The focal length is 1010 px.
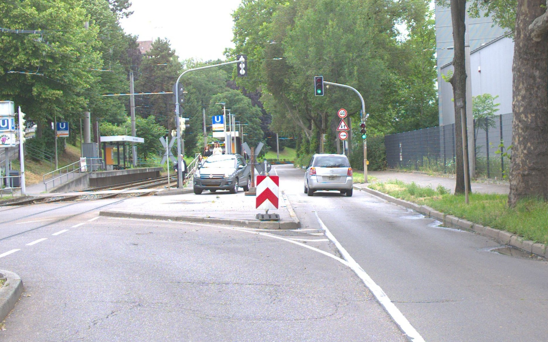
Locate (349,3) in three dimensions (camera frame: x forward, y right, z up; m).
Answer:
(68.03, 5.12, 11.27)

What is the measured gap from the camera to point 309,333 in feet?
28.5

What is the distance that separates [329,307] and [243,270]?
3370mm

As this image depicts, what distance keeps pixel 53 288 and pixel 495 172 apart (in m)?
31.6

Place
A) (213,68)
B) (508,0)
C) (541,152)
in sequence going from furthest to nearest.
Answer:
(213,68)
(508,0)
(541,152)

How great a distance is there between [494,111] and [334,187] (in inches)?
384

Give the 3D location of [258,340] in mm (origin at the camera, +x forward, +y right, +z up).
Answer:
(8312, -128, -1395)

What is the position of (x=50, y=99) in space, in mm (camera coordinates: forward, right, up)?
(59131, -13124, 4157)

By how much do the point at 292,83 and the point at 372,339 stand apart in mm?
70606

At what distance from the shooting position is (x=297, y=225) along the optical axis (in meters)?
21.3

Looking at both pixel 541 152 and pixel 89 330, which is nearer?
pixel 89 330

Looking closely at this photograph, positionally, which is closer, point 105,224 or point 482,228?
point 482,228

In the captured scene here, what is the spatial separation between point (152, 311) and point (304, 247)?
744 cm

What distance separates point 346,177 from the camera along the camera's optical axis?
3740cm

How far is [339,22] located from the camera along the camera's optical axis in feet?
218

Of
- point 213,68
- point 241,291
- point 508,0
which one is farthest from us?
point 213,68

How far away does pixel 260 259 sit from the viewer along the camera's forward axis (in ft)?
49.0

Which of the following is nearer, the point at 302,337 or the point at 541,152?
the point at 302,337

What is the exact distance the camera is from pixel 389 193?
1487 inches

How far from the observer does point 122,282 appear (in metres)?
12.1

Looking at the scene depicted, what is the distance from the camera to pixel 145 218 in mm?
24725

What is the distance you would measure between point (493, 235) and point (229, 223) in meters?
6.00

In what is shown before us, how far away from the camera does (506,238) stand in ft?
60.2
